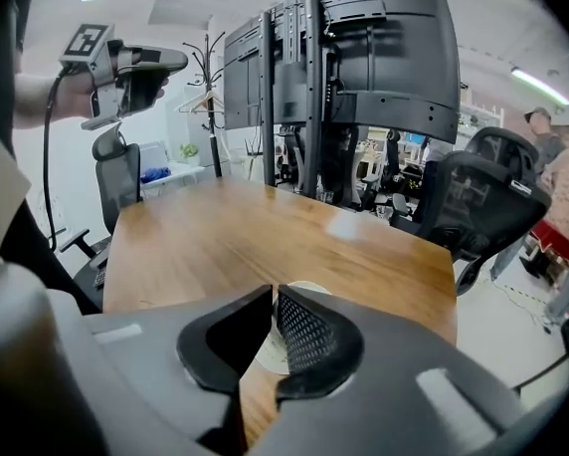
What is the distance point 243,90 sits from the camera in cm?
57.8

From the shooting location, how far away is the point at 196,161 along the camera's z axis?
3.086 ft

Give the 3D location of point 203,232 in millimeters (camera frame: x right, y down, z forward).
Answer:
(-194, 13, 331)

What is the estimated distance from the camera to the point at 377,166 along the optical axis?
172.4 cm

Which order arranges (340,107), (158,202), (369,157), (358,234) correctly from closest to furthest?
(358,234), (340,107), (158,202), (369,157)

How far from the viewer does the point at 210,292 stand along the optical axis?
0.674ft

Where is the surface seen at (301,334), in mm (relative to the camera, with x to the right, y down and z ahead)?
(11, 64, 81)

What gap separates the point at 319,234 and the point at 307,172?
0.25 metres

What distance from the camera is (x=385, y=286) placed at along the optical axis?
20.8cm

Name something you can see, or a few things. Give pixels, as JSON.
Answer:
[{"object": "black monitor rack", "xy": [358, 55]}, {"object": "cup", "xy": [272, 349]}, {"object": "coat stand", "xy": [203, 76]}]

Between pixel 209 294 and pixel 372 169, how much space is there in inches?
81.02

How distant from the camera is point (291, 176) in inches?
102.11

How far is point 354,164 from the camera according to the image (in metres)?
0.85

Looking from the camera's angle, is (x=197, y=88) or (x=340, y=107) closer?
(x=340, y=107)

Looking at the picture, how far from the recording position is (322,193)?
0.64 m

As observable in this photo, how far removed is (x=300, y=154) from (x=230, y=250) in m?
1.01

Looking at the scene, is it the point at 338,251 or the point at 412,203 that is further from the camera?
the point at 412,203

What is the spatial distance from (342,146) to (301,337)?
97.3 centimetres
